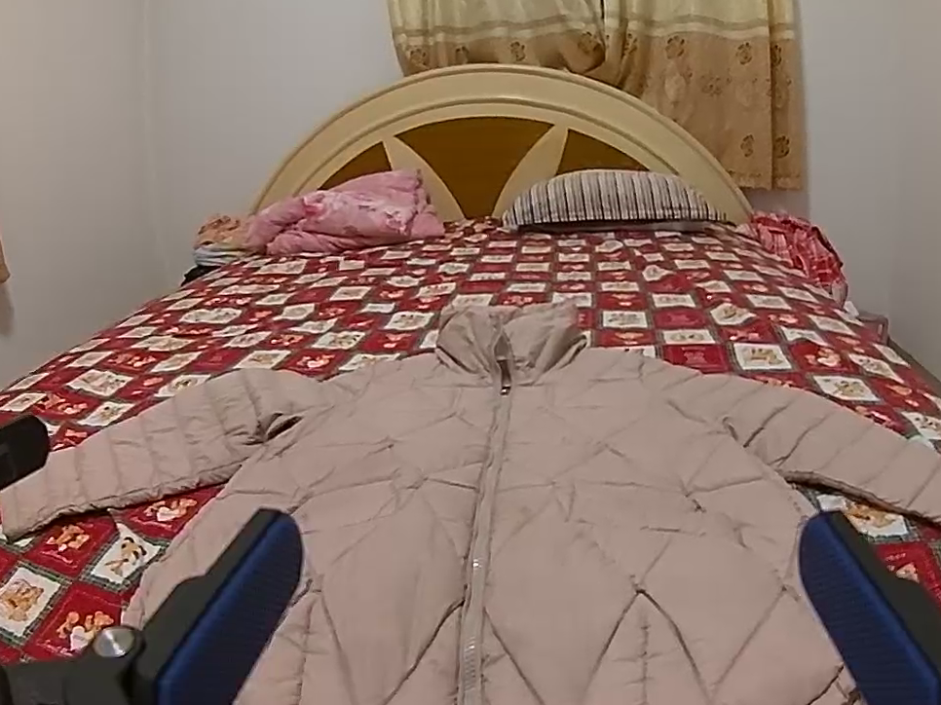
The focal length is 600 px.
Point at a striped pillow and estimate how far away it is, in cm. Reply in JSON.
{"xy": [592, 197], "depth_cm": 164.4}
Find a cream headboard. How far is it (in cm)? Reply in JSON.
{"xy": [484, 130], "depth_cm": 189.1}
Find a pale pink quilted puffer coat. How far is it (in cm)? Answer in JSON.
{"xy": [549, 535], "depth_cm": 40.0}
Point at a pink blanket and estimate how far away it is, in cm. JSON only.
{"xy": [370, 209], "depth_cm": 160.0}
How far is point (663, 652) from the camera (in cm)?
29.2
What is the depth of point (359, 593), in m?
0.333
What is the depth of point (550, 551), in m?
0.380
